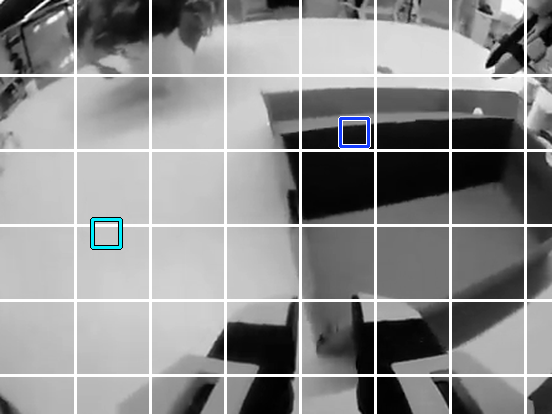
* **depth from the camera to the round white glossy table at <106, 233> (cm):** 26.8
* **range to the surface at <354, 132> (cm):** 20.9
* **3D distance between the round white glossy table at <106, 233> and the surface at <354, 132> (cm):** 29.6
